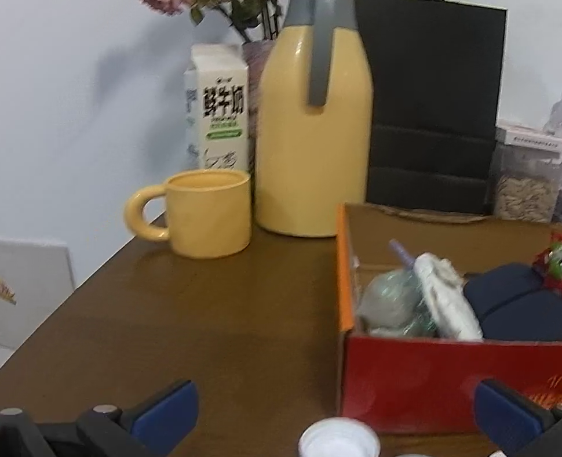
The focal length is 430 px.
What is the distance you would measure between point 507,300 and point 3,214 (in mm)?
1067

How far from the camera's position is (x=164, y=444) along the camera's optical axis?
11.1cm

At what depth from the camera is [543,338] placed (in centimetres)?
24.7

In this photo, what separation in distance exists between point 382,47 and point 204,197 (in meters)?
0.350

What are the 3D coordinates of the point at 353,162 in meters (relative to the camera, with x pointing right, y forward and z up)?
(0.085, 0.510, 0.080)

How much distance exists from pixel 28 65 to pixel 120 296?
0.707m

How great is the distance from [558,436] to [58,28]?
0.979 m

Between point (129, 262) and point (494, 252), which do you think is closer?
point (494, 252)

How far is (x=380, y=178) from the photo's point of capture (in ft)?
2.062

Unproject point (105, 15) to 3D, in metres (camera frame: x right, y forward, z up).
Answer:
(-0.352, 0.729, 0.421)

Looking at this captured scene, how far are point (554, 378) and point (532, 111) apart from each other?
62.1cm

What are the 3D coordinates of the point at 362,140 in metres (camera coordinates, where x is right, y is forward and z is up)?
(0.097, 0.511, 0.108)

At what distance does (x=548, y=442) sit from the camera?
0.067m

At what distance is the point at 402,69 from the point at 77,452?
2.024 ft

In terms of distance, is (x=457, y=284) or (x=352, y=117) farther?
(x=352, y=117)

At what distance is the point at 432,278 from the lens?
10.92 inches

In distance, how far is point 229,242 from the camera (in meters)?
0.470

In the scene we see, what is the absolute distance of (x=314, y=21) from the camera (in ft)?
1.340

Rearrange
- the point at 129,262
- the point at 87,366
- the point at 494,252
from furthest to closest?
the point at 129,262, the point at 494,252, the point at 87,366

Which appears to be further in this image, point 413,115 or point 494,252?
point 413,115

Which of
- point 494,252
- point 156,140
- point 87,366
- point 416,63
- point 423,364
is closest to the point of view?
point 423,364

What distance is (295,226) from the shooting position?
20.45 inches

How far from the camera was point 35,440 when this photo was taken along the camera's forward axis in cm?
7.2
